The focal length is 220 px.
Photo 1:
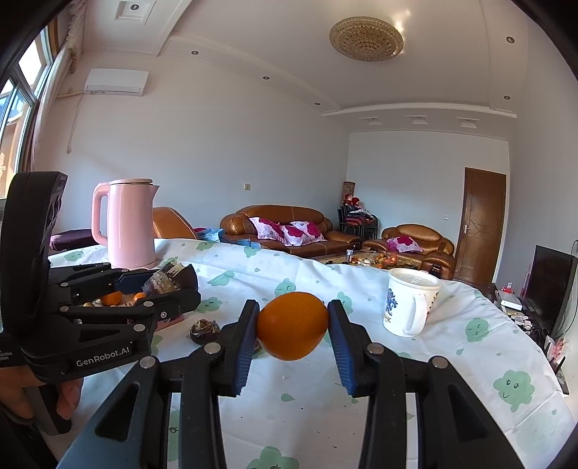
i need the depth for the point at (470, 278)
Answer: It's roughly 3.04 m from the lens.
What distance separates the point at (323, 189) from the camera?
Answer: Roughly 4.25 m from the viewpoint.
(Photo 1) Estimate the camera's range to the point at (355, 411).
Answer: It's 0.17 m away.
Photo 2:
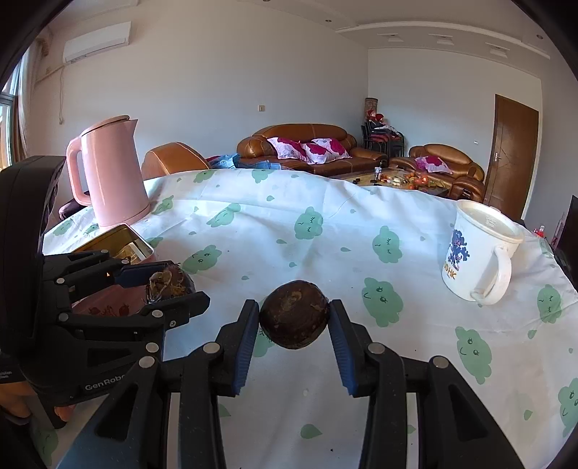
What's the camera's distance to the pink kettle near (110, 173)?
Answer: Somewhere near 0.31 m.
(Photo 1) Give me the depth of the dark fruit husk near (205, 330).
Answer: It's 0.25 m away.
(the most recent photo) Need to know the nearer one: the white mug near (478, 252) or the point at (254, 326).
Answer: the point at (254, 326)
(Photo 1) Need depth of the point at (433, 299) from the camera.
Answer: It's about 0.29 m away.
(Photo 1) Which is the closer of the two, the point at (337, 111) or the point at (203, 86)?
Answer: the point at (203, 86)
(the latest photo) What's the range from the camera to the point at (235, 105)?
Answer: About 2.27 m from the camera.
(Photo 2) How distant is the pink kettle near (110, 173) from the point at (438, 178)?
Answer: Roughly 3.13 m.
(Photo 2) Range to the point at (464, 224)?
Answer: I'd say 0.18 m.
